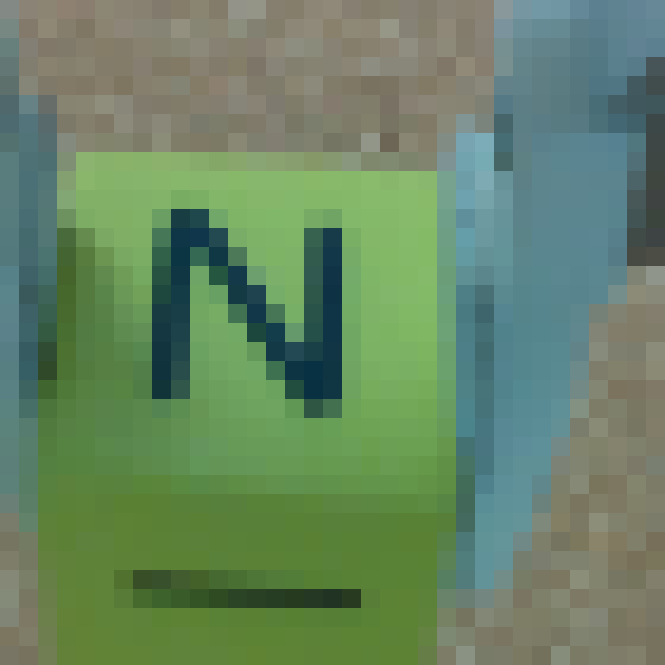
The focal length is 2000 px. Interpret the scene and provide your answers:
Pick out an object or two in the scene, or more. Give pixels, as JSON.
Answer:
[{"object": "yellow block", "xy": [256, 427]}]

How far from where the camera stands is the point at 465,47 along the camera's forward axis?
34.5 cm

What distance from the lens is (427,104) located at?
336 mm

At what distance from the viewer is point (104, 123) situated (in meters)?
0.338

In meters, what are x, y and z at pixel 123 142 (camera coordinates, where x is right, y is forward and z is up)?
(-0.035, 0.334, 0.032)

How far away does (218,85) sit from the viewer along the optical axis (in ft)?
1.119

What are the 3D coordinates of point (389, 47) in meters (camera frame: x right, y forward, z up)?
(0.010, 0.345, 0.049)

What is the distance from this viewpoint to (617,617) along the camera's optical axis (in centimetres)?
26.6

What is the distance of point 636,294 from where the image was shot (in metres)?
0.304

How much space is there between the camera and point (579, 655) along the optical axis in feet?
0.860

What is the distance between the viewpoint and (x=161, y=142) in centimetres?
33.3
